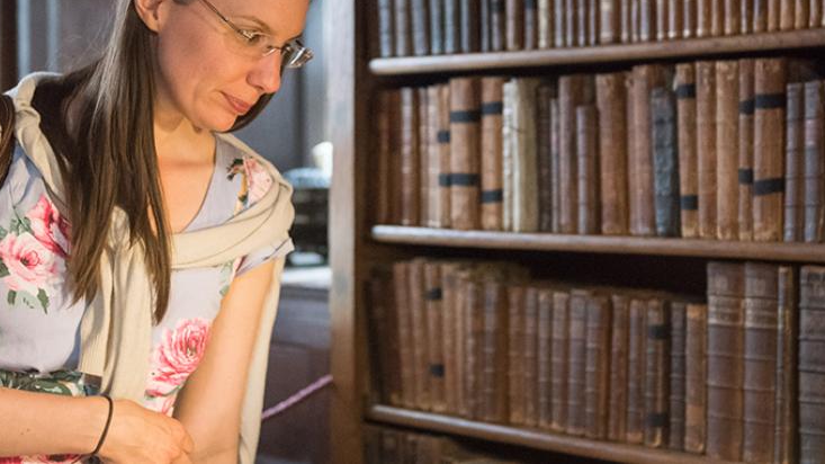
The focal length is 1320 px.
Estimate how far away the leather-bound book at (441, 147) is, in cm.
294.9
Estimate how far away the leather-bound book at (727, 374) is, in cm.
248.2
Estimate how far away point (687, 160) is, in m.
2.545
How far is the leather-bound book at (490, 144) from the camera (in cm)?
286.3
